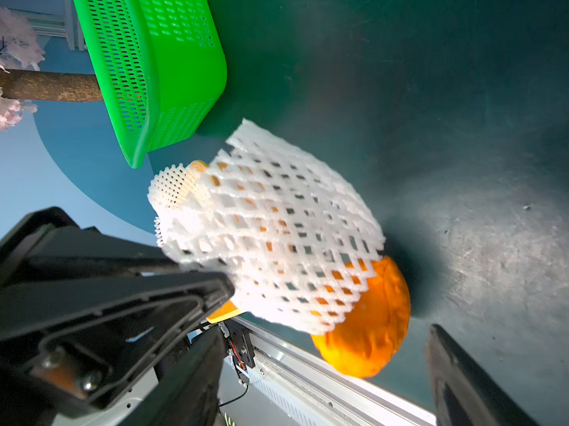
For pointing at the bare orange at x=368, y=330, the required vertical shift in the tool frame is down.
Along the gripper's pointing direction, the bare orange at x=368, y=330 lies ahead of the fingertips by 4 cm.
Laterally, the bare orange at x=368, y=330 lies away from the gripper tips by 3 cm right.
